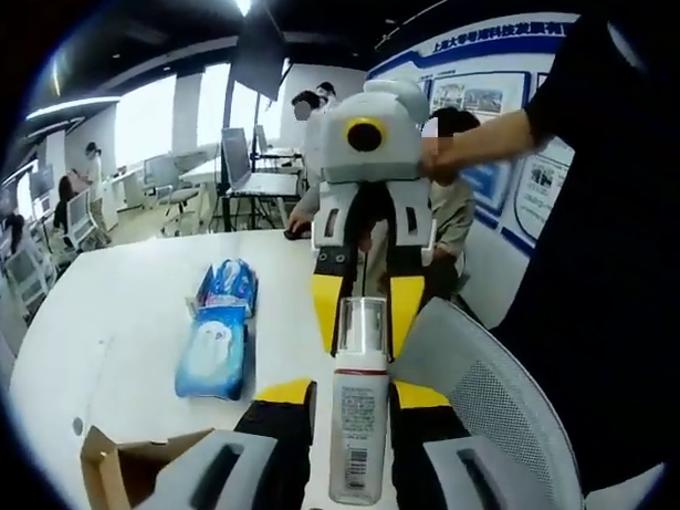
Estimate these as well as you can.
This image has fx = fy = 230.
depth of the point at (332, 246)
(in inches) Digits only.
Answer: 6.2
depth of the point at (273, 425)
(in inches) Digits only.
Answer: 2.5
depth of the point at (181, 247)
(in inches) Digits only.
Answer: 25.0
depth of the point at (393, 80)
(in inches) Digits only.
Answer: 5.2
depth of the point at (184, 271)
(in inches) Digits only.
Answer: 20.8
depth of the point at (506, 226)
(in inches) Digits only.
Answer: 47.4
